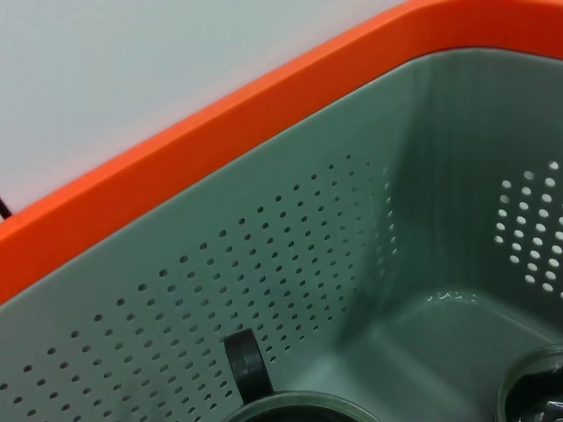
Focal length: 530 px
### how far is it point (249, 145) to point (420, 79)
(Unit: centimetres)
~9.2 centimetres

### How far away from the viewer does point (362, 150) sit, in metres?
~0.257 metres

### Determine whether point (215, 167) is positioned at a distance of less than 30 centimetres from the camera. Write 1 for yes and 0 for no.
1

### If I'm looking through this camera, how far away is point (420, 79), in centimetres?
~25.1 centimetres

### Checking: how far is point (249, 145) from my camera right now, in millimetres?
~217 millimetres

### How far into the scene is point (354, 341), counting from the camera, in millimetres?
~329 millimetres

